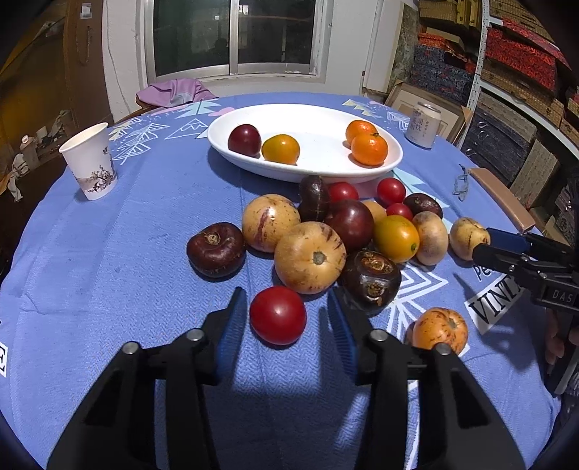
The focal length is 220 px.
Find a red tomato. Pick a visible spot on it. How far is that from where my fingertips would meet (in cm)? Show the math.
Where the fingertips would meet: pixel (285, 296), depth ≈ 13.1 cm
Red tomato: pixel (278, 315), depth ≈ 10.8 cm
Ahead = object depth - fingertip depth = 10.8 - 13.1 = -2.3 cm
Right of the fingertips ≈ -0.4 cm
Down from the fingertips ≈ 0.4 cm
Total distance = √(ahead² + right² + down²) = √((-2.3)² + (-0.4)² + 0.4²) = 2.4 cm
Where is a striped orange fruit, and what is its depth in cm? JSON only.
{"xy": [440, 329], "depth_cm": 9.7}
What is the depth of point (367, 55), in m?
1.051
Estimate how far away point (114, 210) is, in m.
0.188
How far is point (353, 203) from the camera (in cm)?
15.7
